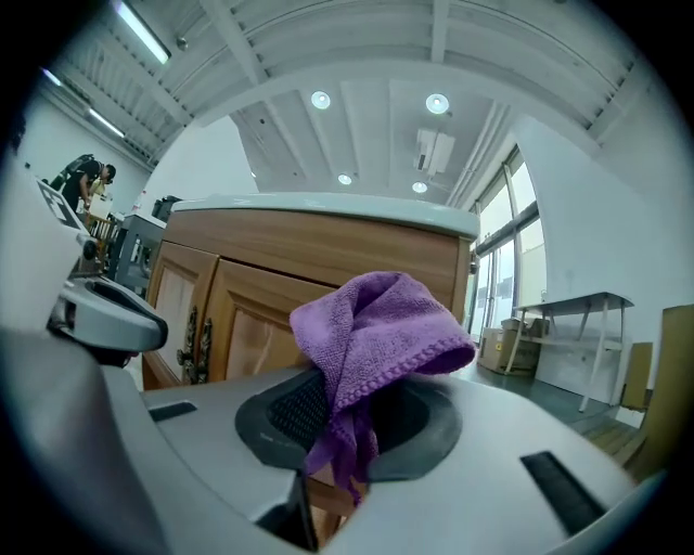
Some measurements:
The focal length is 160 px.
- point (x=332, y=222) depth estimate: 163 mm.
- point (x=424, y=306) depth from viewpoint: 95 mm.
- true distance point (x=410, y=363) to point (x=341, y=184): 6926 mm.
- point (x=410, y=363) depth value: 61 mm.
